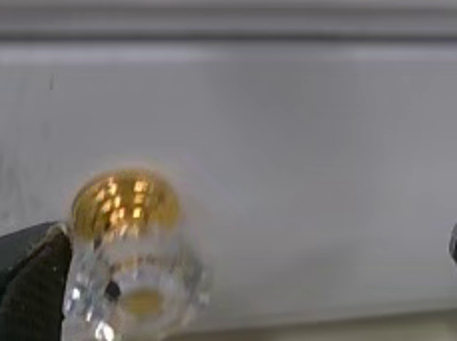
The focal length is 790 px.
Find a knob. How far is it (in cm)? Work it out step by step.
Position in the image: (138, 276)
Edges: (136, 170), (136, 340)
Span in the image = 340 - 170 = 170 px
Actual span ≈ 2.2 cm
Distance = focal length * actual span / span in the image = 790 * 2.2 / 170 = 10.2 cm
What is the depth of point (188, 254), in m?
0.100
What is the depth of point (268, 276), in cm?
11.8
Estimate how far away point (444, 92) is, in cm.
10.1
